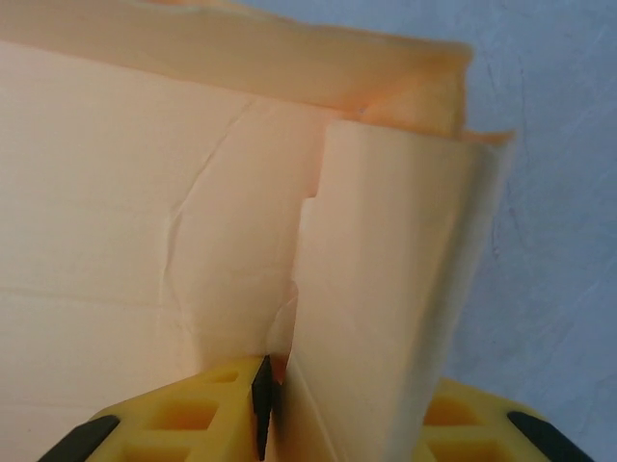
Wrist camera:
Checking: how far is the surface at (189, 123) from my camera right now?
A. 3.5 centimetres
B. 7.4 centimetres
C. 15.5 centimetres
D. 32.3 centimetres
B
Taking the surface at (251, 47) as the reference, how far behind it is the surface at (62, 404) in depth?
2.4 centimetres
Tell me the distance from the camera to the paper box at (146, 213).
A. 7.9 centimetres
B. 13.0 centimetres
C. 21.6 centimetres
A
